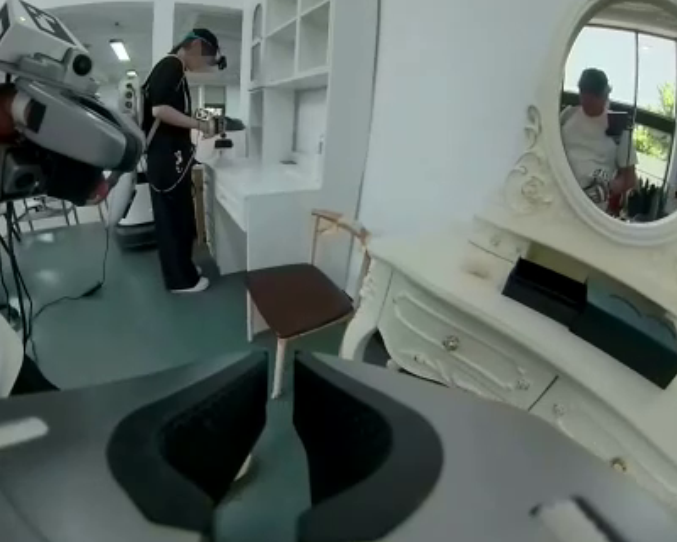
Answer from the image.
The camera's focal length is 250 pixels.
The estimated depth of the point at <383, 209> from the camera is 1.24 m.
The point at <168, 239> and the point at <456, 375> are 1.48 m apart.
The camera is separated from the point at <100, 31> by 1.57 m.
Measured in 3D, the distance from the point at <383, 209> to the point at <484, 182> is 0.50 m.
